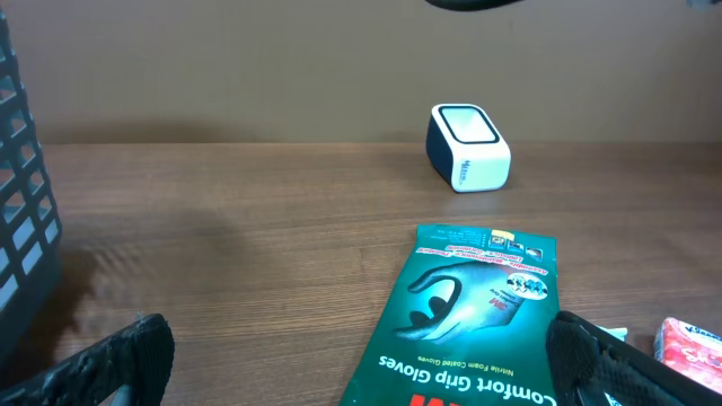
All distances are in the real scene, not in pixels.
Q1. Report the point-to-point distance between point (139,235) and point (269,341).
A1. The distance separating point (139,235) and point (269,341) is roughly 199mm.

Q2. Give the depth of point (614,368) relative to the camera.
A2. In this image, the depth of point (614,368) is roughly 71mm.

Q3. How far does the camera sit from point (686,240)?
A3. Measured from the camera, point (686,240) is 444mm away.

Q4. How much distance separates the camera from point (43,69)?
A4. From where the picture was taken, point (43,69) is about 486mm away.

Q5. Depth check: which is nearer the camera, point (139,235) or point (256,367)?
A5. In the depth comparison of point (139,235) and point (256,367), the closer one is point (256,367).

